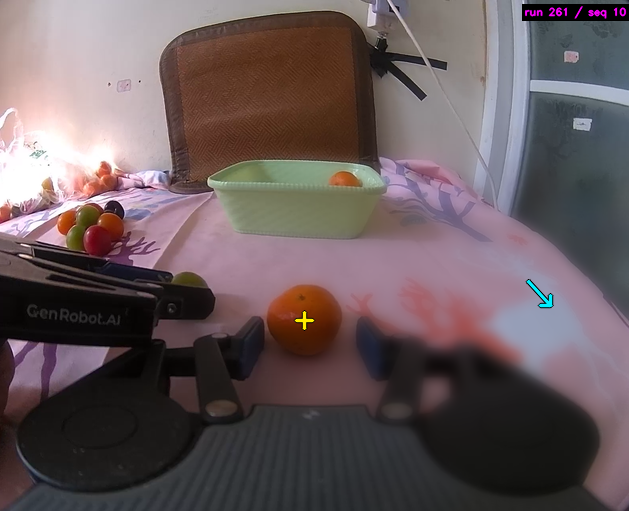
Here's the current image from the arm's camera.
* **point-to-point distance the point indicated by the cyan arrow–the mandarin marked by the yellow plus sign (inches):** 8.3
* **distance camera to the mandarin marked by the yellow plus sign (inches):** 4.9
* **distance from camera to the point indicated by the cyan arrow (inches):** 7.3
